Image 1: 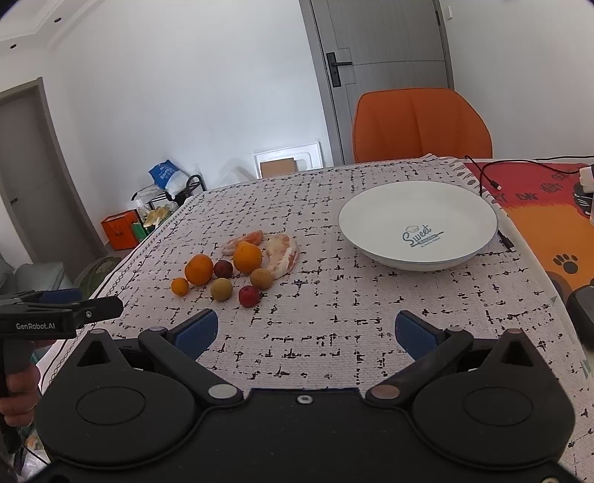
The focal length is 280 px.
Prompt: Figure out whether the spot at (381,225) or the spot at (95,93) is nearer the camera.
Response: The spot at (381,225).

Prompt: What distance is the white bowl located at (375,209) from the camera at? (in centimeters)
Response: Roughly 39 cm.

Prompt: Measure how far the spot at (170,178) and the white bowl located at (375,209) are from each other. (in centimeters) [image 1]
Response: Roughly 188 cm.

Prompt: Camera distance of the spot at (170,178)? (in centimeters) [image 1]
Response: Roughly 185 cm.

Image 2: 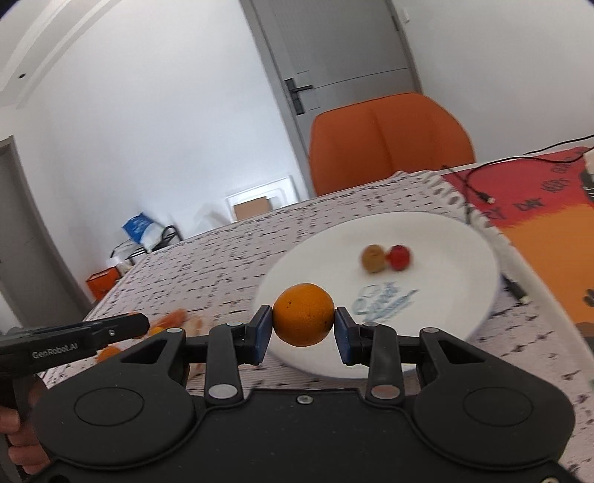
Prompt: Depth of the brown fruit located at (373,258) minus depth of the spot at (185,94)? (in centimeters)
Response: Roughly -122 cm.

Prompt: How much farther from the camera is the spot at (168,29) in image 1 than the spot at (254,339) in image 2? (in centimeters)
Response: 125 cm.

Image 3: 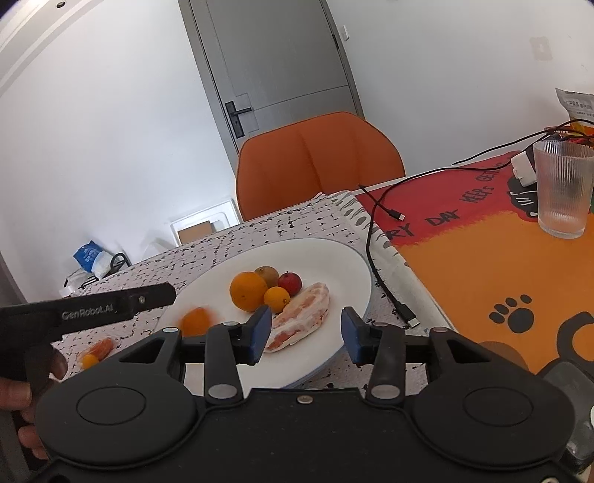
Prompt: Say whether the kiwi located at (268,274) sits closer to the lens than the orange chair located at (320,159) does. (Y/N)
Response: Y.

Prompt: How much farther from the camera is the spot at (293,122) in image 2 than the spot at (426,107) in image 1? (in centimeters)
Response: 79 cm.

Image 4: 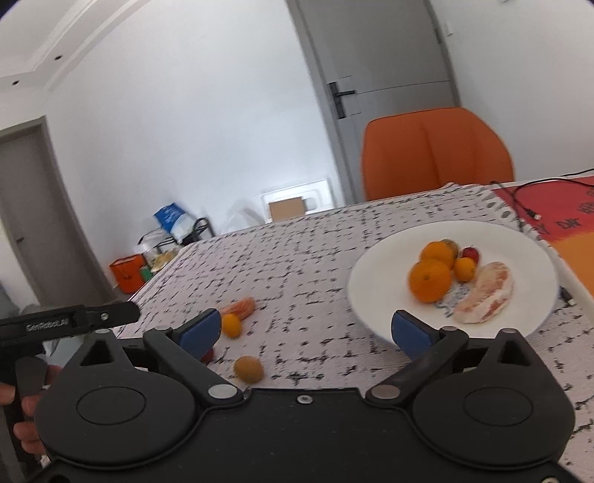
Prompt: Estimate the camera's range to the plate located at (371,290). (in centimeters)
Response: Roughly 26 cm.

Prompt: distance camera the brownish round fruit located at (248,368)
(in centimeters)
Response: Roughly 22 cm.

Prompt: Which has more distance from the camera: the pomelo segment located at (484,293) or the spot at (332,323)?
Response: The spot at (332,323).

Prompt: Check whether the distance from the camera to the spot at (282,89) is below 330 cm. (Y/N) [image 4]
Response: Y.

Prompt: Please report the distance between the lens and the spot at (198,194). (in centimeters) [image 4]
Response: Roughly 193 cm.

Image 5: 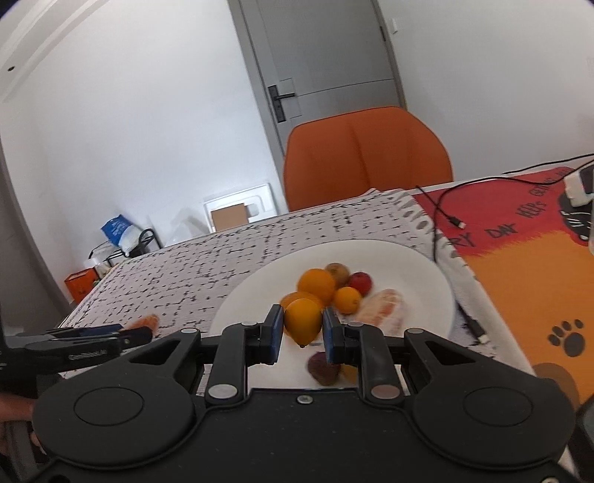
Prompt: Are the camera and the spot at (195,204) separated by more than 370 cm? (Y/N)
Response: N.

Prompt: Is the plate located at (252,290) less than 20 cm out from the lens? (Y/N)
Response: N.

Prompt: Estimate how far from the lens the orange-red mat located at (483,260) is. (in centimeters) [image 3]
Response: Roughly 24 cm.

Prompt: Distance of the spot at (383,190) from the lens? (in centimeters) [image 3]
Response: Roughly 49 cm.

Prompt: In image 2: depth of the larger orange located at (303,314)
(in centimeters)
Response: Roughly 12 cm.

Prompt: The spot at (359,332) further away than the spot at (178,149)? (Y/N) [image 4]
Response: N.

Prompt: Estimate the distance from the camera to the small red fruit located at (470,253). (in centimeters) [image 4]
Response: Roughly 26 cm.

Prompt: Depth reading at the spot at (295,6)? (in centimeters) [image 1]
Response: Roughly 126 cm.

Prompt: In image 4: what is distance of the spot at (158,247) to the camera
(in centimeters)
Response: Roughly 201 cm.

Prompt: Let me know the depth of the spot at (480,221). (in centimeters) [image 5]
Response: Roughly 34 cm.

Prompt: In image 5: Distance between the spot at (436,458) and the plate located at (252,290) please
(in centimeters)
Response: Roughly 26 cm.

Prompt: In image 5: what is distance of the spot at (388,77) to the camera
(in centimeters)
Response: Roughly 142 cm.

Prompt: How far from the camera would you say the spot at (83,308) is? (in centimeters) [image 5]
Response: Roughly 41 cm.

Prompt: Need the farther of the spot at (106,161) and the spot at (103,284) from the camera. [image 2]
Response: The spot at (103,284).

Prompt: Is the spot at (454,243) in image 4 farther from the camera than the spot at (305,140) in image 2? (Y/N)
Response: N.

